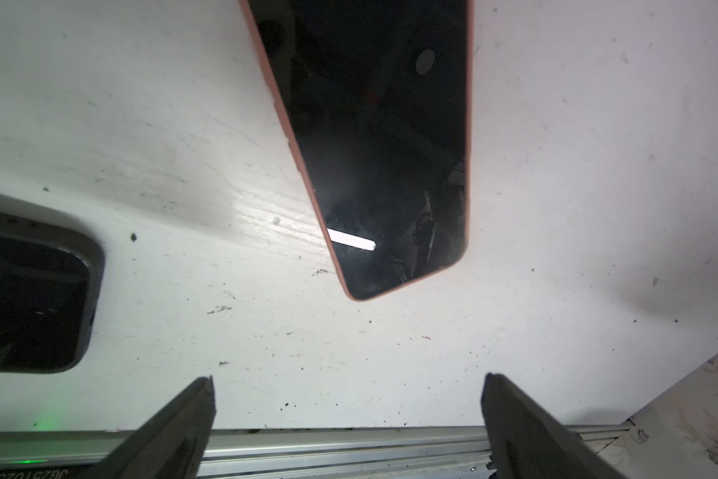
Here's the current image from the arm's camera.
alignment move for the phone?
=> 0.3 in to the right, 3.8 in up.
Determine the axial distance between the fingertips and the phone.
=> 2.1 in.
